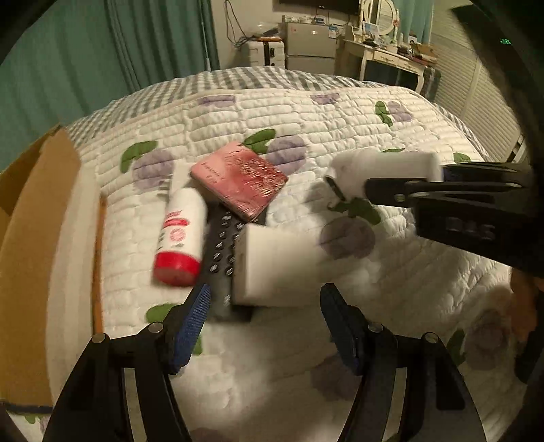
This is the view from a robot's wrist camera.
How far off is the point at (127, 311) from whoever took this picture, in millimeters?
134

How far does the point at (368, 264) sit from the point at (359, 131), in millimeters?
166

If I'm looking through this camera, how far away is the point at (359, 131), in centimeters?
21.5

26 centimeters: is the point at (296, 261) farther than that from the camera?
No

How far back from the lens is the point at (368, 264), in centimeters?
15.2

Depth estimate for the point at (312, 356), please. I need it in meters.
0.121

